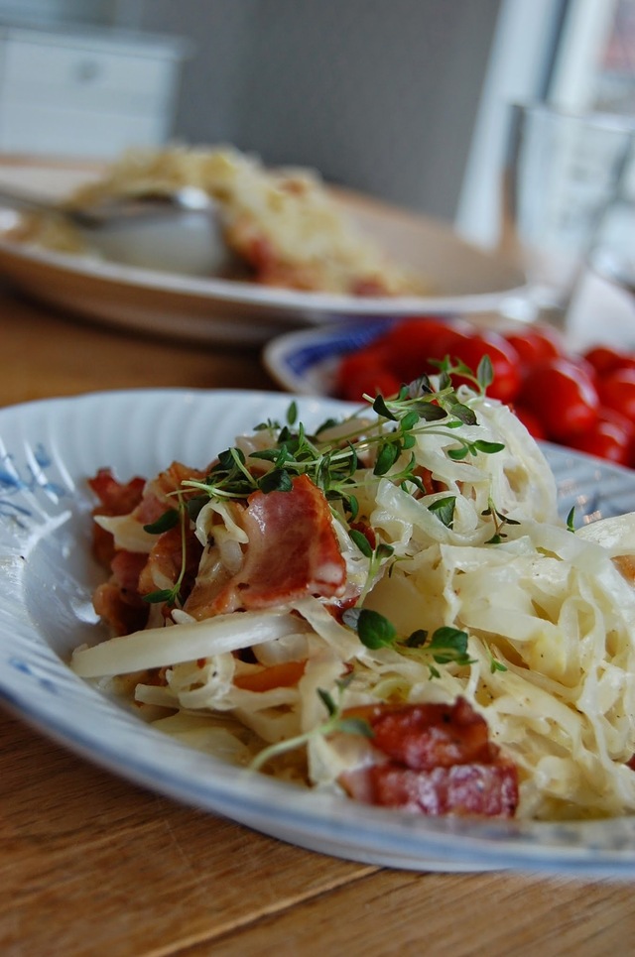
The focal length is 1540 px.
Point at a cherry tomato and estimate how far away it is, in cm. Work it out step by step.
Pixel: (419, 345)
Endpoints: (387, 364), (466, 323)
Size in the image = √((466 - 387)² + (364 - 323)²) = 89 px
True size ≈ 3.8 cm
Distance from the camera = focal length · true size / size in the image = 1540 · 3.8 / 89 = 65.8 cm
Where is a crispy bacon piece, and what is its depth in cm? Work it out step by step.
Pixel: (434, 762)
Endpoints: (370, 748), (517, 781)
Size in the image = √((517 - 370)² + (781 - 748)²) = 151 px
True size ≈ 3.6 cm
Distance from the camera = focal length · true size / size in the image = 1540 · 3.6 / 151 = 36.7 cm
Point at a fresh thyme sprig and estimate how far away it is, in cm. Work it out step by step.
Pixel: (353, 448)
Endpoints: (187, 487), (472, 410)
Size in the image = √((472 - 187)² + (487 - 410)²) = 295 px
True size ≈ 8.0 cm
Distance from the camera = focal length · true size / size in the image = 1540 · 8.0 / 295 = 41.8 cm
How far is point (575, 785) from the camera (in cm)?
38.3
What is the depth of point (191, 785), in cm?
32.9
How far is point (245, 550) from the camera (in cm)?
39.8
